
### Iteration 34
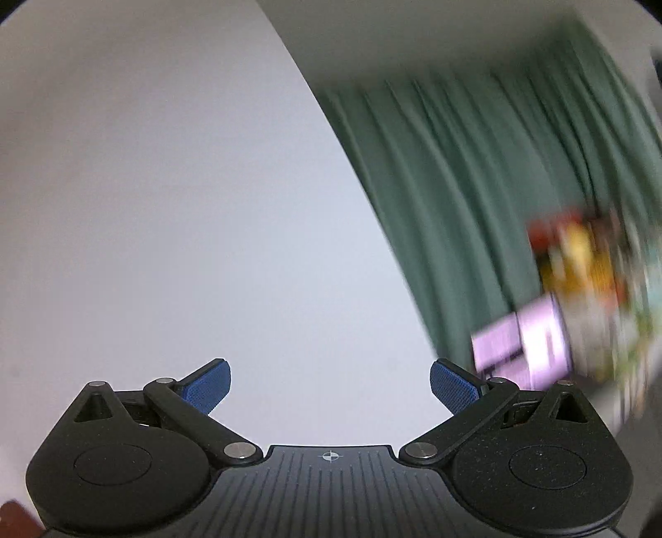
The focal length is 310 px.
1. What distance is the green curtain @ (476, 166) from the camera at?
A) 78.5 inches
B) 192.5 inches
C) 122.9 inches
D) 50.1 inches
D
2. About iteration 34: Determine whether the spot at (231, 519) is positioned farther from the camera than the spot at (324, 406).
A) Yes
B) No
B

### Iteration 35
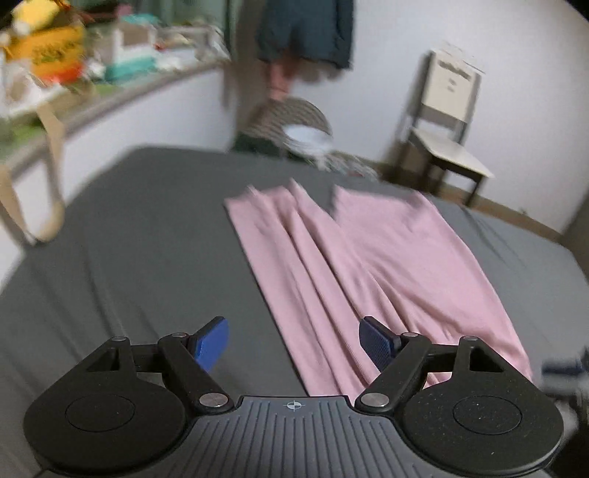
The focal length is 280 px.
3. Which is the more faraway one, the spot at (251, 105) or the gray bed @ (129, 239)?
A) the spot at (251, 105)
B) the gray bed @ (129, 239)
A

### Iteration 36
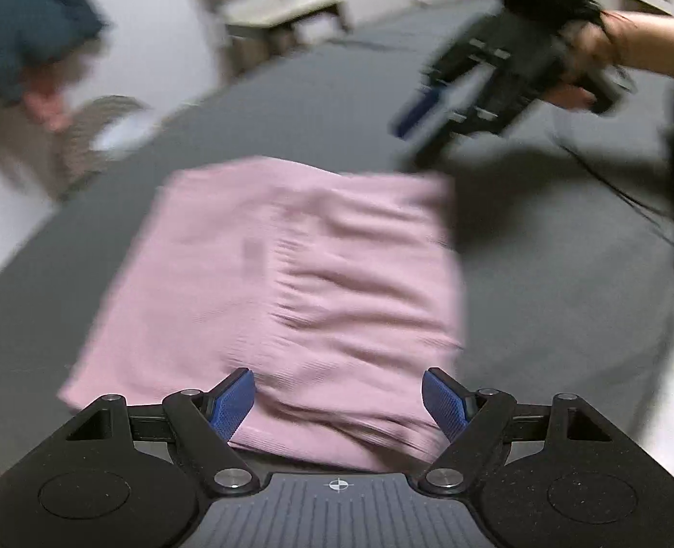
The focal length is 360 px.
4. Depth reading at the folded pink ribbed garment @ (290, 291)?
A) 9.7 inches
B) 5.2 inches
A
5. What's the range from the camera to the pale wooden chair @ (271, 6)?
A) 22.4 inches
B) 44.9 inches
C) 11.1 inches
B
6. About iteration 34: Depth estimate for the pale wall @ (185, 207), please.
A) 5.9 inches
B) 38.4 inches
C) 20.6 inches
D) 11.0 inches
C
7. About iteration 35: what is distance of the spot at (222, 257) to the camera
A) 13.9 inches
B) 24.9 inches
A
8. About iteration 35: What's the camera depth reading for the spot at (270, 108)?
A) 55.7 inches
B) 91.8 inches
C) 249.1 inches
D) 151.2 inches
A
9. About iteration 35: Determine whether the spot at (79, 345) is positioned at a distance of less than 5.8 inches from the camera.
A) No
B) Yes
A
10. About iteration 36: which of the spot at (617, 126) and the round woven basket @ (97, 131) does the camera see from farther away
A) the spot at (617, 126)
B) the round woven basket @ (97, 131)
B
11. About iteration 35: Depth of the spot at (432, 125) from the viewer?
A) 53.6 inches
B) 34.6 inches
A
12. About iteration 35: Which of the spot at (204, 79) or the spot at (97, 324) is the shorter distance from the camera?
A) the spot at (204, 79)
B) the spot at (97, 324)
B
